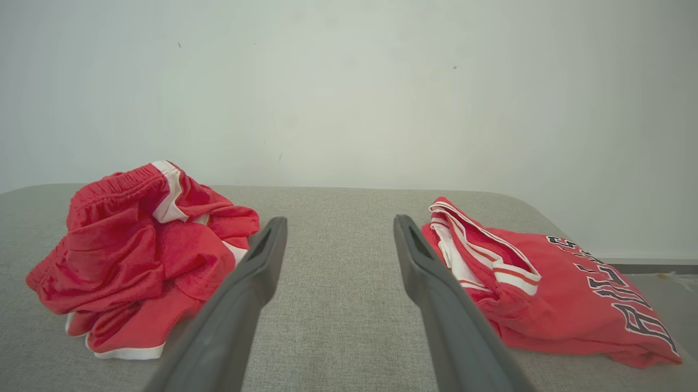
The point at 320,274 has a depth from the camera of 283 millimeters.
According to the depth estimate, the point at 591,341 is 207 millimeters from the camera.
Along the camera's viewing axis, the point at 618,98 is 544 millimeters out.
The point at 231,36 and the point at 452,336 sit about 661 millimeters from each other.
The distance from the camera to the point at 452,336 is 65 millimeters.
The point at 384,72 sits 549 millimeters from the camera.
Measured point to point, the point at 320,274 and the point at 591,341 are 241 millimeters apart.
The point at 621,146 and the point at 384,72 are 570 millimeters apart.
